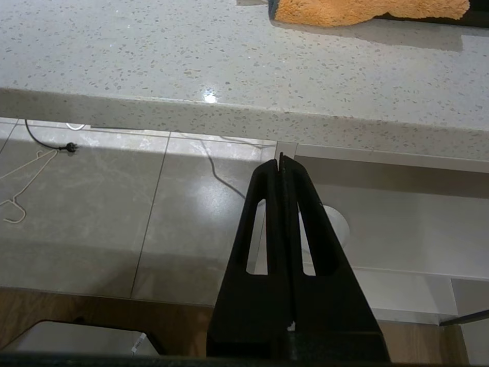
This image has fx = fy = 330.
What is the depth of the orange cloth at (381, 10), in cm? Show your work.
Actual span ~ 17.2 cm
Edges: (269, 10), (466, 10)
Apparent span = 466 - 269 = 197 px
Distance from the camera = focal length * actual span / apparent span = 330 * 17.2 / 197 = 28.8 cm
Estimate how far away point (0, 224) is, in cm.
113.9
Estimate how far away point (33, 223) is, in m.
1.14
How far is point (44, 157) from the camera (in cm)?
126.0
